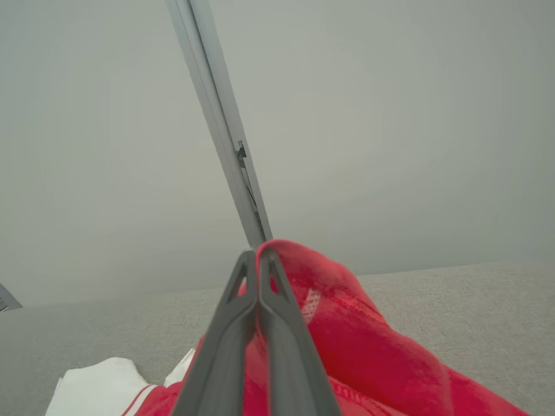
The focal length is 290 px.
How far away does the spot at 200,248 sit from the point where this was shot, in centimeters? Somewhere near 74.5 cm.
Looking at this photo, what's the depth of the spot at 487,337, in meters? Roughly 0.264 m from the viewpoint.
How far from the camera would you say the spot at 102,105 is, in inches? It's 23.2 in away.
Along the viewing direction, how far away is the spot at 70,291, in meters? About 0.891 m.
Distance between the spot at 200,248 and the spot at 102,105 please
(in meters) It comes to 0.397 m.
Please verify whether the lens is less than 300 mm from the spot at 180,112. no
